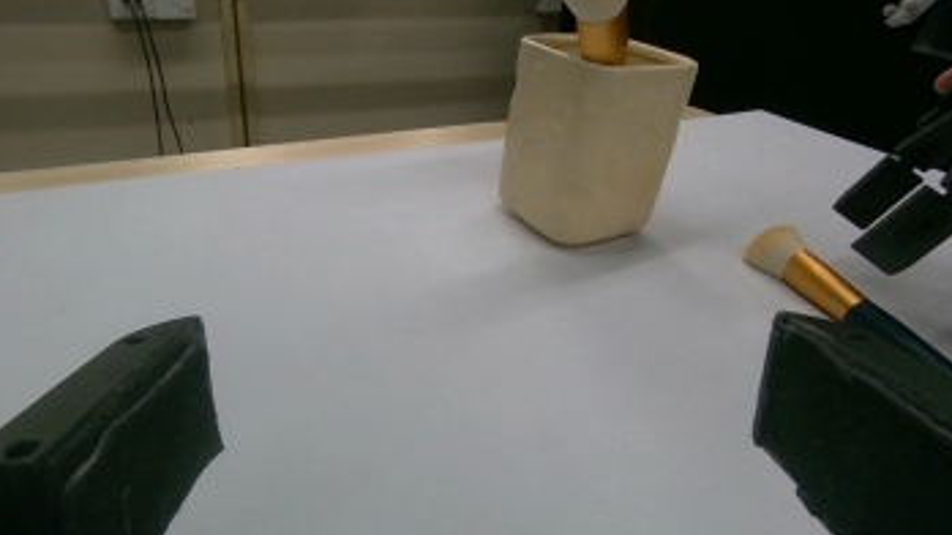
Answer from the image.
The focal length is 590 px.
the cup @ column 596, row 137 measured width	10cm
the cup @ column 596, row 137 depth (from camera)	32cm
